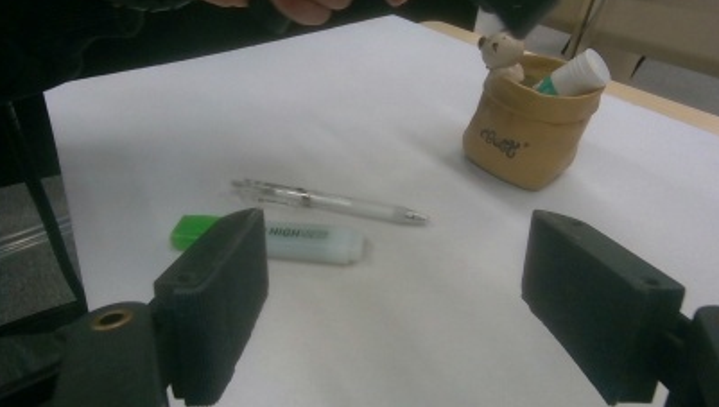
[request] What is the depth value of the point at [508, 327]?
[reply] 8.1 inches
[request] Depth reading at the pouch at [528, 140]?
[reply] 10.6 inches
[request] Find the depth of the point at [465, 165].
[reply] 12.6 inches
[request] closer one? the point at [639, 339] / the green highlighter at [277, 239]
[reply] the point at [639, 339]
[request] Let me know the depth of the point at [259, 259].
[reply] 3.8 inches
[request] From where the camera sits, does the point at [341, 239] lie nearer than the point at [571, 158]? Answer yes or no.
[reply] yes
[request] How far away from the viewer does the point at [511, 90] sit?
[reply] 10.3 inches
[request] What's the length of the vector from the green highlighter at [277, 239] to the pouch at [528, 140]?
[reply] 7.2 inches
